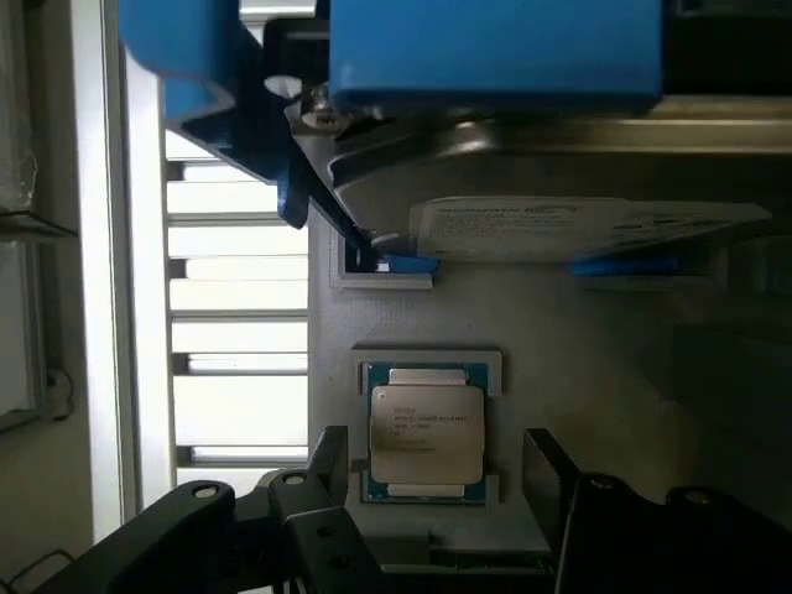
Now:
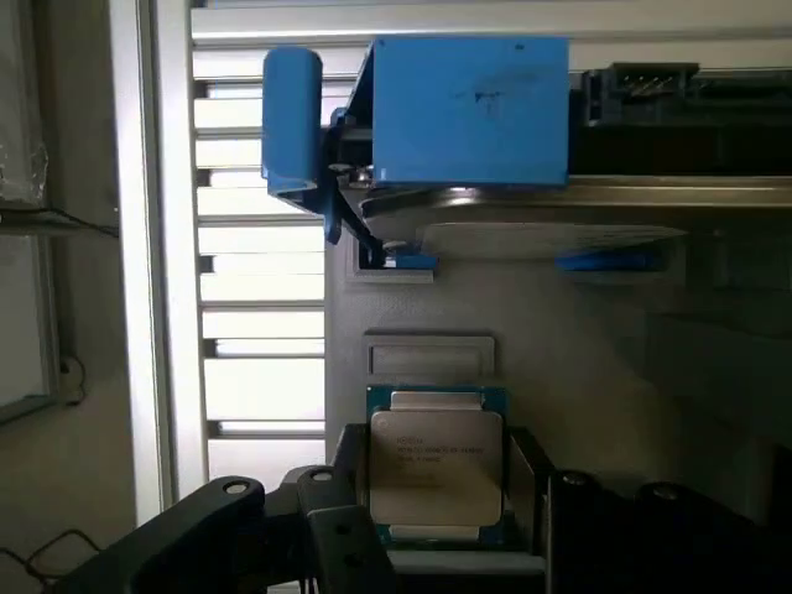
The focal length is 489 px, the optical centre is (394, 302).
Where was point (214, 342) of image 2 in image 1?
[186, 357]
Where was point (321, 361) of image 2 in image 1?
[304, 378]
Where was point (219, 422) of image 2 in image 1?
[192, 448]
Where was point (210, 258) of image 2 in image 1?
[183, 261]
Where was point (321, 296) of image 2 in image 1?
[304, 305]
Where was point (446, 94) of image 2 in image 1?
out of view
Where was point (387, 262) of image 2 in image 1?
[380, 266]
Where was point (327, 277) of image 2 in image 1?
[311, 283]
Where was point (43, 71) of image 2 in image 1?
[36, 78]
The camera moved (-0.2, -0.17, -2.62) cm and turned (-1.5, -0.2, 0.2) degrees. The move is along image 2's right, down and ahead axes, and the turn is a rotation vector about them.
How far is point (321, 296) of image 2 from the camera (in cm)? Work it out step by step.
Same point in image 1: (304, 305)
Lens distortion: small
Without the rotation = (304, 305) rotated by (1.5, 0.2, -0.2) degrees = (306, 293)
Shift in x = 306 - 321 = -15 px
Pixels from centre = 306 - 394 = -88 px
Depth = (focal length * move right - pixels from centre * move ahead) / shift = (489 * (-0.2) - (-88) * (-2.62)) / (-15) = (-97.8 - 230.56) / (-15) = -328.36 / (-15) = 21.9 cm
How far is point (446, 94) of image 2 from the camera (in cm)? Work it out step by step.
Same point in image 1: out of view, so can't triangulate
Estimated depth ~ 6.4 cm
